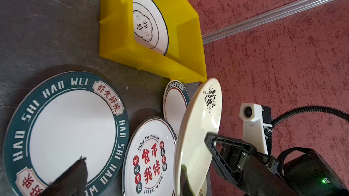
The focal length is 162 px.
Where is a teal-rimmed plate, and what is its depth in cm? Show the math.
Location: (67, 131)
Opposite edges: (4, 135), (128, 138)
Span in the image = √((128 - 4)² + (138 - 135)²) = 124 px
Physical span ≈ 18.0 cm
Depth = focal length × physical span / span in the image = 162 × 18.0 / 124 = 23.5 cm
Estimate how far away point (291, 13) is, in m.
0.669
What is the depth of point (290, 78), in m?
0.639
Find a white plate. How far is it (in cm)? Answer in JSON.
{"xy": [149, 168], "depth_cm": 36.7}
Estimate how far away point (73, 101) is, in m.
0.254
